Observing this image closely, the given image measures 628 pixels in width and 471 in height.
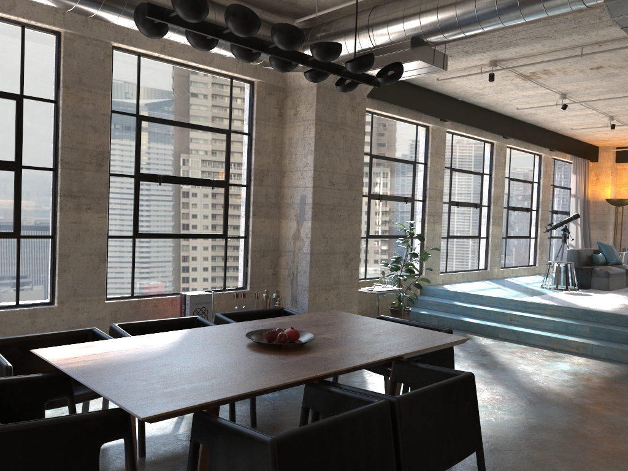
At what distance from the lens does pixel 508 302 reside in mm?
8023

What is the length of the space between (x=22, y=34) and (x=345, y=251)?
4176 millimetres

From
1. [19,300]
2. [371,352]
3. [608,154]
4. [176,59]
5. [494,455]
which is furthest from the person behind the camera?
[608,154]

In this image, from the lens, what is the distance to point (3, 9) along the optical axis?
4580mm

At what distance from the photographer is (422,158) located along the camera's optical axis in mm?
9130

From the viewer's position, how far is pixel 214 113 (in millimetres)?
6238

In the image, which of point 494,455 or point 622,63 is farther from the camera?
point 622,63

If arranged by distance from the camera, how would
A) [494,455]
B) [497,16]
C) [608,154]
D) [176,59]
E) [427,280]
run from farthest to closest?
[608,154] → [427,280] → [176,59] → [497,16] → [494,455]

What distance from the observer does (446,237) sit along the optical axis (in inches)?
384

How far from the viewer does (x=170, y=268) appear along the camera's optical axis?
5946mm

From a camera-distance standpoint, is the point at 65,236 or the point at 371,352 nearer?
the point at 371,352

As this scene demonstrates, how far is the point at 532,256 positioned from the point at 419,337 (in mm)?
9580

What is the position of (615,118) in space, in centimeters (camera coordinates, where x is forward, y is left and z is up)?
(1039, -576, 224)

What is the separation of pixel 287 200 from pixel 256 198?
0.42 meters

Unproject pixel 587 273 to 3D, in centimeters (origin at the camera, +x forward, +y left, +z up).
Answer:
(967, -487, -68)

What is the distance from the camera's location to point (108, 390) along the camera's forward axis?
2.36 metres

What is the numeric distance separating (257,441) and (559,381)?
438 cm

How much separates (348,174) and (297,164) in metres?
0.69

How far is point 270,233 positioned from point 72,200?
8.04ft

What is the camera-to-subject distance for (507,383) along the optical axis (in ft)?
17.4

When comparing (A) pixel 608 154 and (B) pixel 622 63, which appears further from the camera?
(A) pixel 608 154

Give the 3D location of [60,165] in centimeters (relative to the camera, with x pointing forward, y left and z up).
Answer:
(502, 234, 64)

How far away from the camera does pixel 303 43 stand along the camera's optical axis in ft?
19.3
